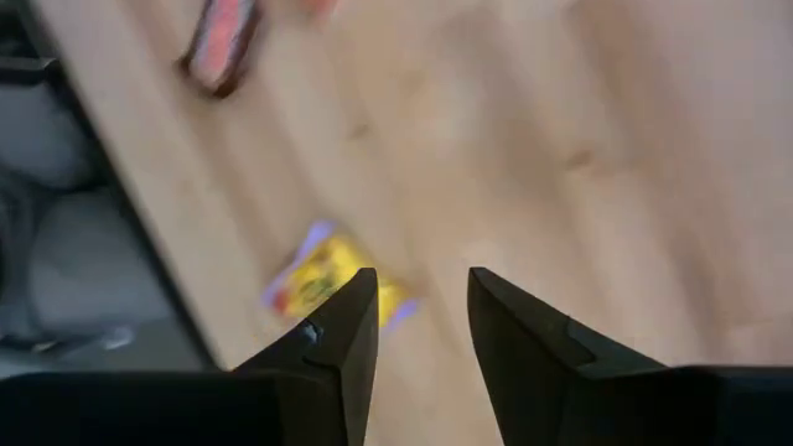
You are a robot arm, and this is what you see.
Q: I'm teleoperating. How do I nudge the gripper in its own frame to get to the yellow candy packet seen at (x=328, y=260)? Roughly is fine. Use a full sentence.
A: The TCP reaches the yellow candy packet seen at (x=328, y=260) after a tool-frame translation of 5 cm left, 5 cm down and 12 cm forward.
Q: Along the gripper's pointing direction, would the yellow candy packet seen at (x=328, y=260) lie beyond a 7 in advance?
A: No.
